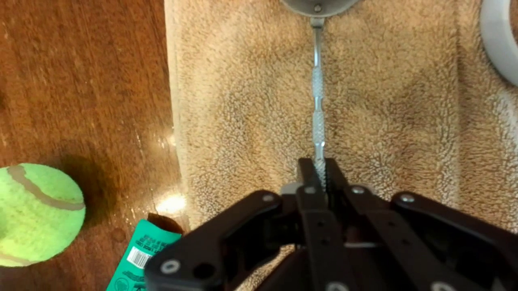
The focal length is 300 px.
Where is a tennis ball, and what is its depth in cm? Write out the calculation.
Pixel: (42, 204)
Edge pixels: (42, 165), (42, 260)
Size in the image = 260 - 165 = 95 px
Real size ≈ 5.9 cm
Depth = focal length * real size / size in the image = 300 * 5.9 / 95 = 18.6 cm
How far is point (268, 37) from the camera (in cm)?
19.4
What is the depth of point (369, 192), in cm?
12.6
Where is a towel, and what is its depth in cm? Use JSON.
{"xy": [421, 101], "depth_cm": 19.2}
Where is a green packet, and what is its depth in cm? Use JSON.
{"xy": [151, 239], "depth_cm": 20.9}
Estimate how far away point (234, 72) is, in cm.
19.8
